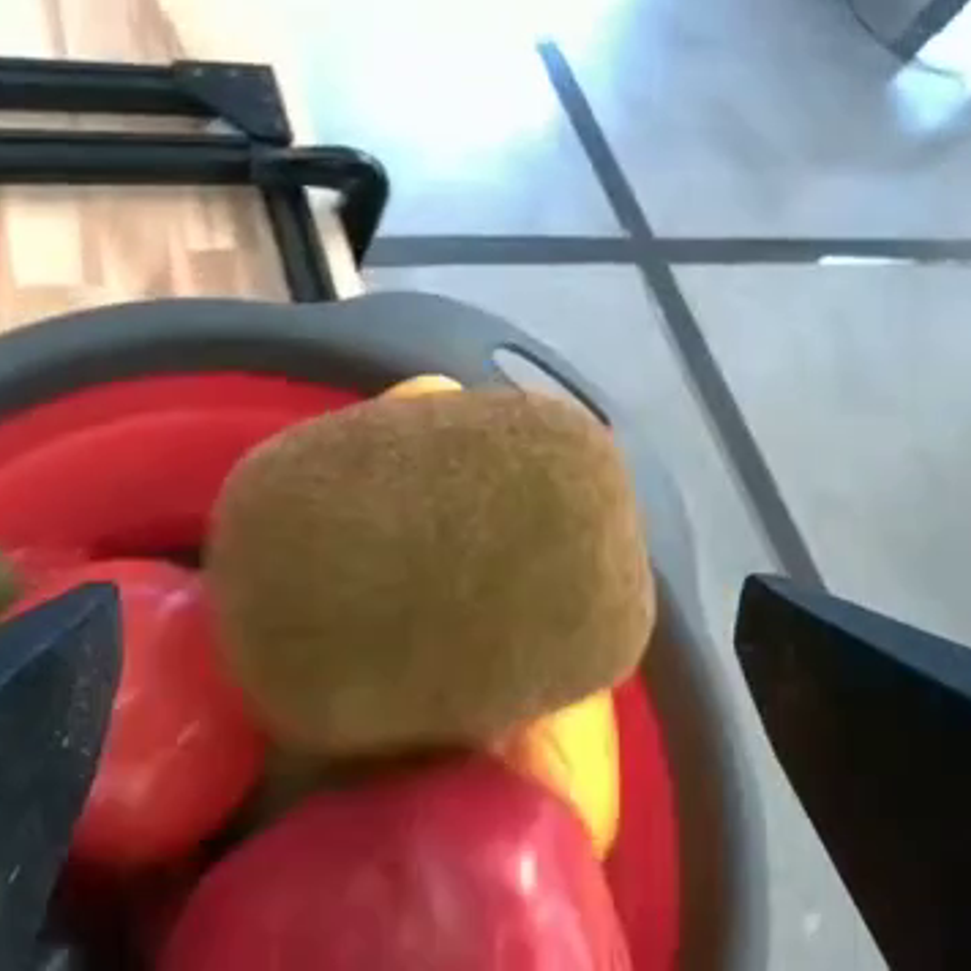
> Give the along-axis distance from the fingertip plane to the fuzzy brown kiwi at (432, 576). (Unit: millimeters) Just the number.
25
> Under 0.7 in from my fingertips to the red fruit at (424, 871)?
Nope
